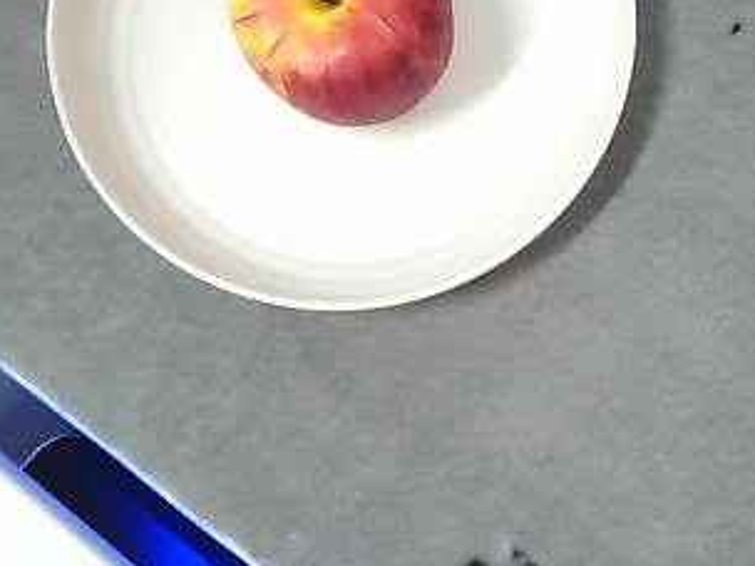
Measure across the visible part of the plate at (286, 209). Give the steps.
Actual size ~ 19.9 cm
Opposite edges: (48, 43), (634, 43)
Size in the image = 634 - 48 = 586 px
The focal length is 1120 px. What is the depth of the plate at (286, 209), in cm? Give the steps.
Depth = focal length * actual size / size in the image = 1120 * 19.9 / 586 = 38.0 cm
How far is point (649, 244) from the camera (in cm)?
39.3
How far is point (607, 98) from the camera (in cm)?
38.2
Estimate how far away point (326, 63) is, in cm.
34.2
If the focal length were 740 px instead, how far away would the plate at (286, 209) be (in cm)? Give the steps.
Depth = focal length * actual size / size in the image = 740 * 19.9 / 586 = 25.1 cm
